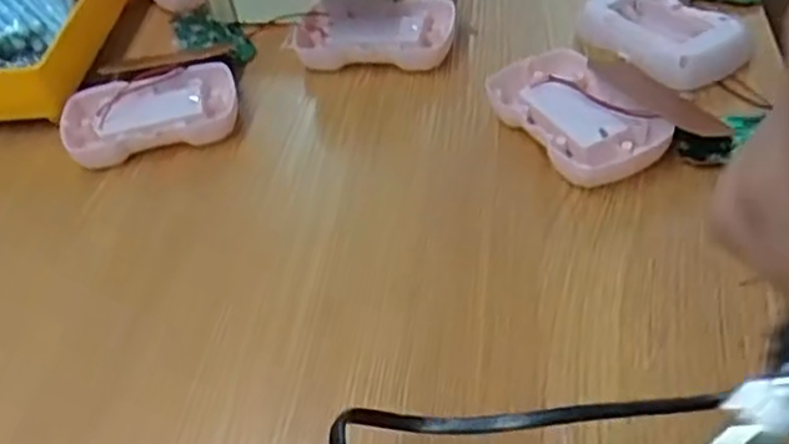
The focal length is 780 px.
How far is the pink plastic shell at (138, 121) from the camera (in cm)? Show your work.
Endpoints: (59, 136), (237, 95)
True span ≈ 9.6 cm
Span in pixels = √((237 − 59)² + (136 − 95)²) = 183 px
Depth = focal length × true span / span in pixels = 780 × 9.6 / 183 = 40.9 cm
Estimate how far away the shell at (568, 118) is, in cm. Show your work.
Endpoints: (507, 65), (642, 169)
True span ≈ 8.1 cm
Span in pixels = √((642 − 507)² + (169 − 65)²) = 170 px
Depth = focal length × true span / span in pixels = 780 × 8.1 / 170 = 37.2 cm
